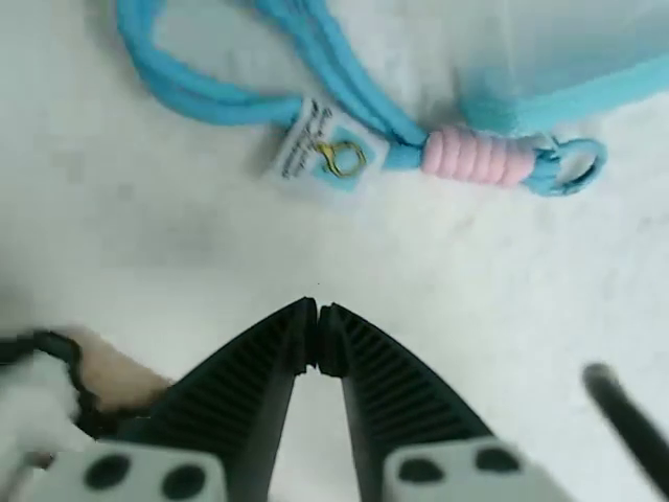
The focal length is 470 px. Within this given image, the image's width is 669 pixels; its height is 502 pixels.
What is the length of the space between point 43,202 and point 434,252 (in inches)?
5.61

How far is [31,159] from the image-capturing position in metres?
0.157

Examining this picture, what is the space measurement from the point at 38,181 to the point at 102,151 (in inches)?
1.04

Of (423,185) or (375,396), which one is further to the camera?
(423,185)

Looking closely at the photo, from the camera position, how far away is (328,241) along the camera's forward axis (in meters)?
0.178

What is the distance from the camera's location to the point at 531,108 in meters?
0.146

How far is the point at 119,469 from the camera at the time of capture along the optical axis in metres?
0.073

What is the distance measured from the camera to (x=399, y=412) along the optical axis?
91 millimetres

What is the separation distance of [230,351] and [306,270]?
7.7 centimetres

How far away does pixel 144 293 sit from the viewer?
18.7 centimetres

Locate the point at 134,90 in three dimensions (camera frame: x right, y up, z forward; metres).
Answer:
(-0.065, 0.050, 0.147)

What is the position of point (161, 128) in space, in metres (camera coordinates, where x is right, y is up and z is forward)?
(-0.059, 0.040, 0.153)

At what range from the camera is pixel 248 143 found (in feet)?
0.516

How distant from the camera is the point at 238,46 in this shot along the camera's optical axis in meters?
0.144

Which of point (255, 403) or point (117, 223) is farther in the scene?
point (117, 223)

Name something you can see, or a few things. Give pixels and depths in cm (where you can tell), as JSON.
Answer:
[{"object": "blue ring", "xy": [573, 168]}, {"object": "small white tag", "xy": [314, 157], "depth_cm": 15.7}, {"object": "pink ribbed bead", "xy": [477, 157], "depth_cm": 15.6}, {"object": "looped blue cord strap", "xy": [198, 95]}, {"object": "pouch", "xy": [564, 52]}]

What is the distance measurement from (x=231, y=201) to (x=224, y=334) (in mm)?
61
